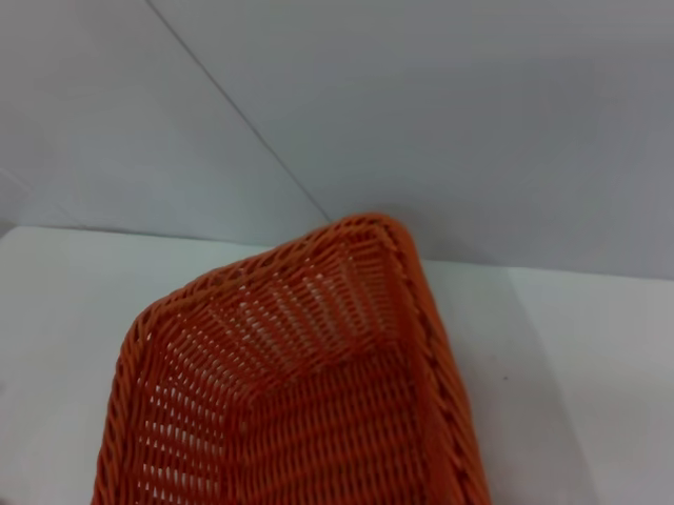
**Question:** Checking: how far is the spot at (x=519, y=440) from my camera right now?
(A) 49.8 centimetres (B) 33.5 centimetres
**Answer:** (B) 33.5 centimetres

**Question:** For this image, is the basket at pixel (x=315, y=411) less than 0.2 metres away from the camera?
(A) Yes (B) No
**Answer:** (B) No

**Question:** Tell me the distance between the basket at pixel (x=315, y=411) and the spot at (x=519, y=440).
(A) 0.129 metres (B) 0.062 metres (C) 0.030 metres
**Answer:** (A) 0.129 metres

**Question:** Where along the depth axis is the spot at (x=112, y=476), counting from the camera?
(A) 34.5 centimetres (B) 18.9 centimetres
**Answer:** (A) 34.5 centimetres

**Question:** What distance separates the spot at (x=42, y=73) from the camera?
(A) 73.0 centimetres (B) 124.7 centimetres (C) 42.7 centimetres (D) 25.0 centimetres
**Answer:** (C) 42.7 centimetres

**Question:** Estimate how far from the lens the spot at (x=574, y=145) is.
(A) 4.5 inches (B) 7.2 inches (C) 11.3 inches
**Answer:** (C) 11.3 inches

